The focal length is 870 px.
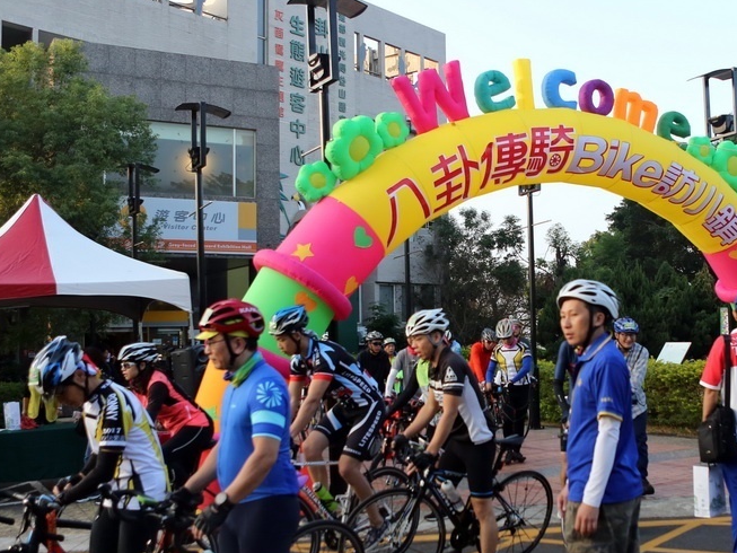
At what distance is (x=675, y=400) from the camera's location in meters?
13.4

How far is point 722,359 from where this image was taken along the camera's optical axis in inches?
212

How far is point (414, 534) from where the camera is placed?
5814 millimetres

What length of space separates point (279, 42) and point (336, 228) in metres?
27.1

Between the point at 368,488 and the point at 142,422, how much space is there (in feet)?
7.20

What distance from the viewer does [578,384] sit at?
12.0 feet

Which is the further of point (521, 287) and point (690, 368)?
point (521, 287)

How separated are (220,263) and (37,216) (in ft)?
63.8

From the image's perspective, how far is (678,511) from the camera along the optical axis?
7475mm

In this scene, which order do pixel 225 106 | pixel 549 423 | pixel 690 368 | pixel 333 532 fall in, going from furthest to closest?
pixel 225 106
pixel 549 423
pixel 690 368
pixel 333 532

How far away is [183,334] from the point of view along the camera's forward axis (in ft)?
95.4

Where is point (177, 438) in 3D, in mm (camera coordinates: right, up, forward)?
(-1225, -1060, 5879)

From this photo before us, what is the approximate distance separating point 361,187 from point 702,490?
4.99m

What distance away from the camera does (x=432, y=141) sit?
9.57 meters

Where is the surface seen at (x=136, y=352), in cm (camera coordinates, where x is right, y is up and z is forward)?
(-154, -52, 610)

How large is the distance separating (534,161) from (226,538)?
285 inches

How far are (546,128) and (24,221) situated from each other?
20.9ft

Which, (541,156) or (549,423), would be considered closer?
(541,156)

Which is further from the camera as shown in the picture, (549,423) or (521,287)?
(521,287)

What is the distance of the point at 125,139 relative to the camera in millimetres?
21689

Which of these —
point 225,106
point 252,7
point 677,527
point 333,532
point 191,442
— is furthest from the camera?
point 252,7

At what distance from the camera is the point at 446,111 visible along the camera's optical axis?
32.2 ft

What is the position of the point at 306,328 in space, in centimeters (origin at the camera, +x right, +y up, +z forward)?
(-43, -37, 627)
